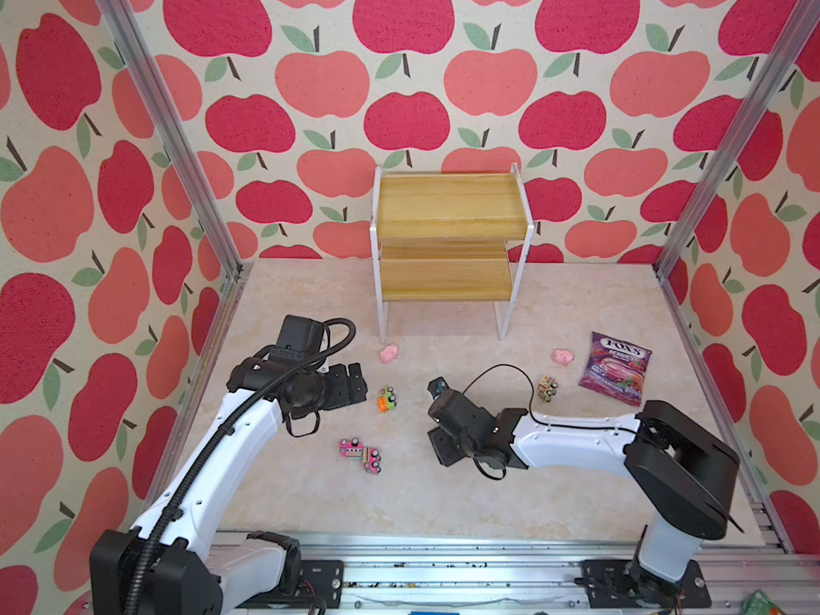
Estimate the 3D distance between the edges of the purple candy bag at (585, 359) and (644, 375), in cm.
12.5
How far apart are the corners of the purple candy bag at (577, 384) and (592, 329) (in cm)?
15.2
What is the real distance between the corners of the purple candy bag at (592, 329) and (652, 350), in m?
0.136
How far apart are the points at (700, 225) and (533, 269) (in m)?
0.419
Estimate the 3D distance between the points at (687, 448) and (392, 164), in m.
0.818
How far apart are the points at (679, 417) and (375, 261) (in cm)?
56.0
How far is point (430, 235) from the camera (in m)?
0.825
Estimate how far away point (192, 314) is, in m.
1.075
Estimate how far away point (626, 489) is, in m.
0.858
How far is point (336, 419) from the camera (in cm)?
94.7
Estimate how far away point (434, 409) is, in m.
0.719
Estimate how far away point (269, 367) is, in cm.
56.5
